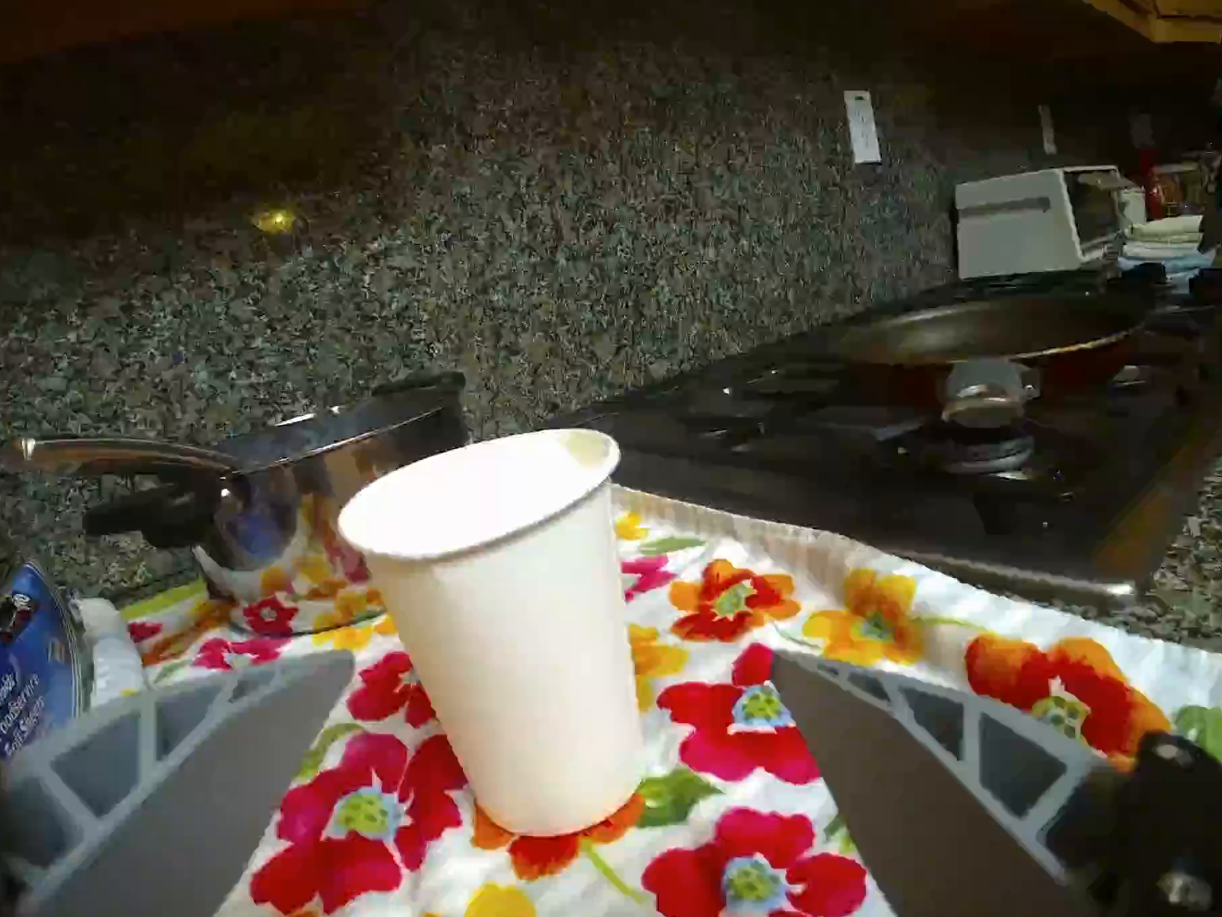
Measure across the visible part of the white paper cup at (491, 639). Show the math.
True size ≈ 12.2 cm
Endpoints: (475, 444), (507, 828)
Size in pixels = √((507 − 475)² + (828 − 444)²) = 385 px
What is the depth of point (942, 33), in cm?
98.5
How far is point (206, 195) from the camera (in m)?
0.524
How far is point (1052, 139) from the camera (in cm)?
133.6
